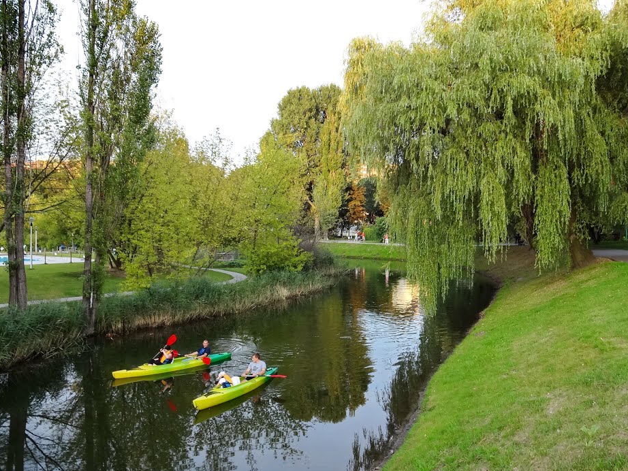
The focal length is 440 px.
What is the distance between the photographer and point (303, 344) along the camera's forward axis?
53.5 ft

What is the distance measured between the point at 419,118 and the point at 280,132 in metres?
34.5

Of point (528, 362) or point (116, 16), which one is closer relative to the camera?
point (528, 362)

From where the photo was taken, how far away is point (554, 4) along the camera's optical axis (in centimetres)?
1343

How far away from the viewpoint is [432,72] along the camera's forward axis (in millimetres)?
12507

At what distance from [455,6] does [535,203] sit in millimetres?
7384

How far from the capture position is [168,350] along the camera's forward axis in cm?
1368

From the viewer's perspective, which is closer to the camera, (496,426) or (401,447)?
(496,426)

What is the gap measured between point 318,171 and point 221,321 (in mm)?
24255

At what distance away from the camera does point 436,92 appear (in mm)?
12206

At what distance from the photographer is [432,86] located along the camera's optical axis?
12.2 metres

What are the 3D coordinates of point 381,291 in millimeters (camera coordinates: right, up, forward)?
(4326, -3612, 28287)

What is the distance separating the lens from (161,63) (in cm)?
1742

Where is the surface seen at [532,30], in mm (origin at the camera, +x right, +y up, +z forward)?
(6116, 5716, 12064)

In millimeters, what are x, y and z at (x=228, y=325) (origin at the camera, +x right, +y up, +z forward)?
(-3808, -4021, 19757)

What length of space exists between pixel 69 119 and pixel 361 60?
37.4 ft

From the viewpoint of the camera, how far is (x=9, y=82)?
13717 mm

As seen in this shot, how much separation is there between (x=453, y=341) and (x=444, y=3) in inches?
468

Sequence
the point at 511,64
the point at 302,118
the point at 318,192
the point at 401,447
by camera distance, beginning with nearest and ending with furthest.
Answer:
the point at 401,447 < the point at 511,64 < the point at 318,192 < the point at 302,118

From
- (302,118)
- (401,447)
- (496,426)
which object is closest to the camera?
(496,426)

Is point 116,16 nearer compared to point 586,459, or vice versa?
point 586,459

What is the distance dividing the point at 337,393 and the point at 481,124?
848 centimetres

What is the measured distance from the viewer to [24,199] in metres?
14.4
